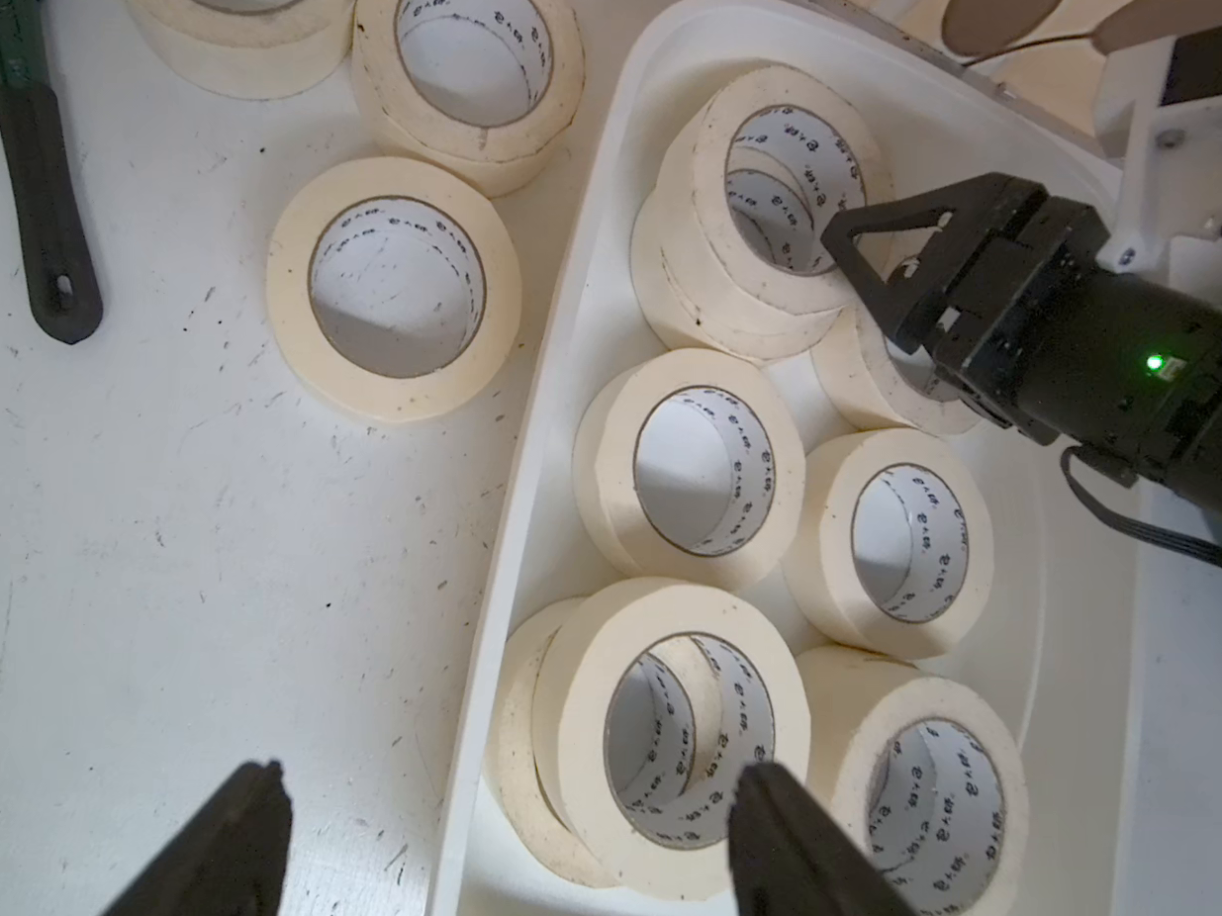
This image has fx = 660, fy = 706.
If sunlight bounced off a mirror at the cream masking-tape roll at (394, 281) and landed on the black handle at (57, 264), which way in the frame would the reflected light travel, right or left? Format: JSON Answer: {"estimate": "left"}
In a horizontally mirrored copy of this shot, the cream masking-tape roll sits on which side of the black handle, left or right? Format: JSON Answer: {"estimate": "left"}
